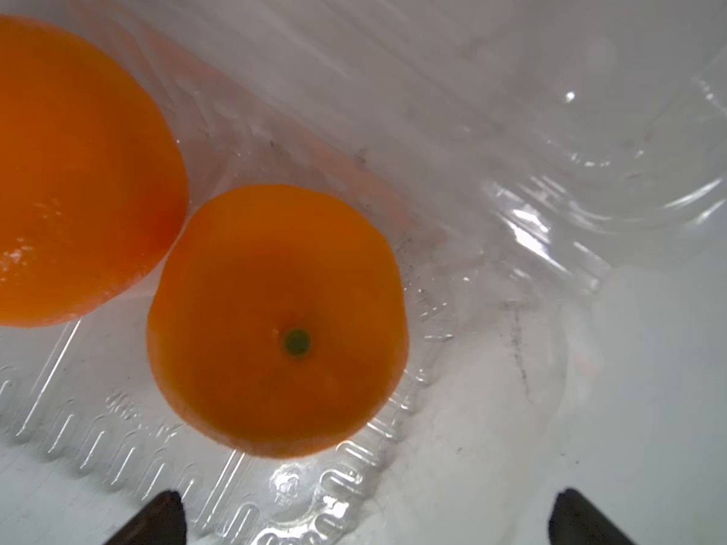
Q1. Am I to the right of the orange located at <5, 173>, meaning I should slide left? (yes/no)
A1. Yes

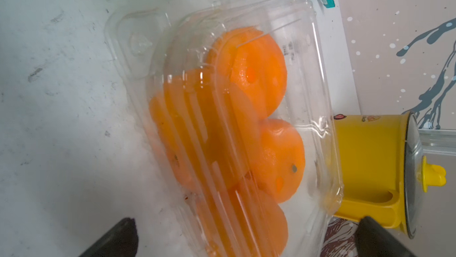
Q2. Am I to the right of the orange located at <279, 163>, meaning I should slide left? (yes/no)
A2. No

